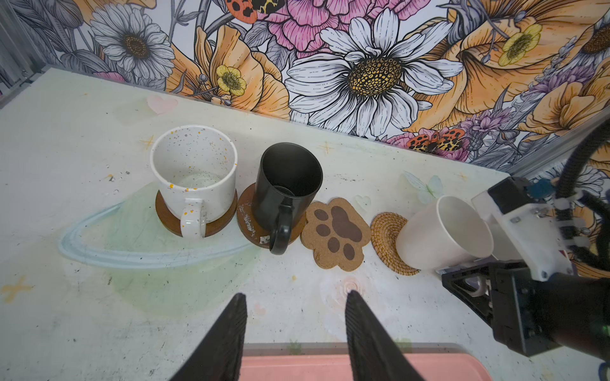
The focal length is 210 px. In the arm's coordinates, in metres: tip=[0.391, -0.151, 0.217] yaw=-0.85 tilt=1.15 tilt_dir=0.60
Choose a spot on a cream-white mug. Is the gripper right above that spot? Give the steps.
Cream-white mug: at (445, 237)
Going straight down, the gripper lands at: (247, 342)
Offset right in the image ≈ 0.210 m
Offset up in the image ≈ 0.092 m
Image right, in the arm's axes = (cos(yaw), sin(yaw)) = (cos(-0.85), sin(-0.85)) = (0.660, -0.751)
Image up, in the arm's axes = (-sin(yaw), cos(yaw)) = (0.751, 0.660)
Move = offset right × image right + offset up × image up = 0.210 × (0.660, -0.751) + 0.092 × (0.751, 0.660) = (0.208, -0.097) m
New position = tip + move = (0.391, -0.151) + (0.208, -0.097) = (0.599, -0.248) m
Length of the move = √(0.208² + (-0.097)²) = 0.230 m
Lined up (within 0.02 m)? 0.230 ≥ 0.02, so no
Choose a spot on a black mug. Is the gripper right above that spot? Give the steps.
Black mug: at (280, 168)
Going straight down, the gripper lands at: (247, 342)
Offset right in the image ≈ 0.013 m
Offset up in the image ≈ 0.191 m
Image right, in the arm's axes = (cos(yaw), sin(yaw)) = (cos(-0.85), sin(-0.85)) = (0.660, -0.751)
Image up, in the arm's axes = (-sin(yaw), cos(yaw)) = (0.751, 0.660)
Move = offset right × image right + offset up × image up = 0.013 × (0.660, -0.751) + 0.191 × (0.751, 0.660) = (0.152, 0.116) m
New position = tip + move = (0.391, -0.151) + (0.152, 0.116) = (0.543, -0.035) m
Length of the move = √(0.152² + 0.116²) = 0.191 m
Lined up (within 0.02 m)? 0.191 ≥ 0.02, so no
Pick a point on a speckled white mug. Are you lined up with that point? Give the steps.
Speckled white mug: at (193, 154)
Going straight down, the gripper lands at: (247, 342)
Offset right in the image ≈ -0.104 m
Offset up in the image ≈ 0.189 m
Image right, in the arm's axes = (cos(yaw), sin(yaw)) = (cos(-0.85), sin(-0.85)) = (0.660, -0.751)
Image up, in the arm's axes = (-sin(yaw), cos(yaw)) = (0.751, 0.660)
Move = offset right × image right + offset up × image up = -0.104 × (0.660, -0.751) + 0.189 × (0.751, 0.660) = (0.073, 0.203) m
New position = tip + move = (0.391, -0.151) + (0.073, 0.203) = (0.464, 0.052) m
Length of the move = √(0.073² + 0.203²) = 0.216 m
Lined up (within 0.02 m)? 0.216 ≥ 0.02, so no
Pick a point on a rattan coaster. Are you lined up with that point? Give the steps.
Rattan coaster: at (388, 223)
Going straight down, the gripper lands at: (247, 342)
Offset right in the image ≈ 0.233 m
Offset up in the image ≈ 0.172 m
Image right, in the arm's axes = (cos(yaw), sin(yaw)) = (cos(-0.85), sin(-0.85)) = (0.660, -0.751)
Image up, in the arm's axes = (-sin(yaw), cos(yaw)) = (0.751, 0.660)
Move = offset right × image right + offset up × image up = 0.233 × (0.660, -0.751) + 0.172 × (0.751, 0.660) = (0.283, -0.061) m
New position = tip + move = (0.391, -0.151) + (0.283, -0.061) = (0.674, -0.212) m
Length of the move = √(0.283² + (-0.061)²) = 0.289 m
Lined up (within 0.02 m)? 0.289 ≥ 0.02, so no
